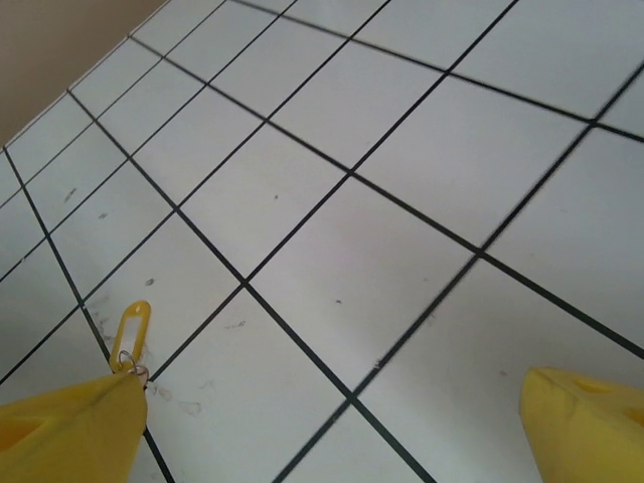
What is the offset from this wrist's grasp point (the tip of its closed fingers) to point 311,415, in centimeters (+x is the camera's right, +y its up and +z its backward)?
(-0.7, -5.1, -10.8)

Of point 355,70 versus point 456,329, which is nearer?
point 456,329

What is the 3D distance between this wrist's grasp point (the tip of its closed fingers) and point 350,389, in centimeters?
11.4

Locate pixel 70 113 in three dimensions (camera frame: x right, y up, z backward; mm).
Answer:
(-286, 151, -449)

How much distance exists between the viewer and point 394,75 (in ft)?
0.959

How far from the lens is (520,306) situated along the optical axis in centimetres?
19.0

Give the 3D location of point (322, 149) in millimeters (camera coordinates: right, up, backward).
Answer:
(1, 69, -284)

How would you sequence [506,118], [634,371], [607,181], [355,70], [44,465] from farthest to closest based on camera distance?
[355,70]
[506,118]
[607,181]
[634,371]
[44,465]

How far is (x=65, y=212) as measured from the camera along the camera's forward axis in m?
0.360

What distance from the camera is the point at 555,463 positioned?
80 mm

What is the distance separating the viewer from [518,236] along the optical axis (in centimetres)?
20.6

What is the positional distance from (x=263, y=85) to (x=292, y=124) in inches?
2.55

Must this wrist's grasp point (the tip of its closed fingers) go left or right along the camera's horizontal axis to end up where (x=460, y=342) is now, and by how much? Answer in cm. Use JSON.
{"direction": "right", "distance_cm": 6.5}

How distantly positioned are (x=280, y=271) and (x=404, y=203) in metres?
0.086

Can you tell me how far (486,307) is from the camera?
195 mm

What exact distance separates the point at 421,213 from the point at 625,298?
10.5 centimetres

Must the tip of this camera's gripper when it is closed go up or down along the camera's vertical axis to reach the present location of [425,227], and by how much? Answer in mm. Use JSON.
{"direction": "up", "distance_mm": 45}

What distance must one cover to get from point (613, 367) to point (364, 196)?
15.3 cm

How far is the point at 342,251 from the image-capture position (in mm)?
239

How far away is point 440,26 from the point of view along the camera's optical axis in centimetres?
30.1

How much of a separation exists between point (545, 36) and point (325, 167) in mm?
169

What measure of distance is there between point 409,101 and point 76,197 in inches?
12.04

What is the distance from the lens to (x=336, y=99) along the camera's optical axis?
30.3 centimetres

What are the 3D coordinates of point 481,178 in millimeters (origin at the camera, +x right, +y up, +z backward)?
(92, 39, -229)

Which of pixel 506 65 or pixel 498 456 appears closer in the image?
pixel 498 456

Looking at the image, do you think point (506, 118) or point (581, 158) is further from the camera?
point (506, 118)

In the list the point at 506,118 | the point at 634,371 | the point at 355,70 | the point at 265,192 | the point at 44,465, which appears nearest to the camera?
the point at 44,465
